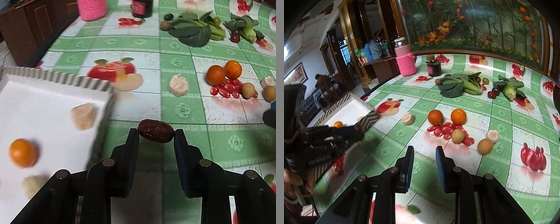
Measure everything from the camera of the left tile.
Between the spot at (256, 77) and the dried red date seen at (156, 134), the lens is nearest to the dried red date seen at (156, 134).
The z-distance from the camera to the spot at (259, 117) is 18.6cm.
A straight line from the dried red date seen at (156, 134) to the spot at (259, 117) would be 18.4cm long.
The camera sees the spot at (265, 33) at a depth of 35.7cm.
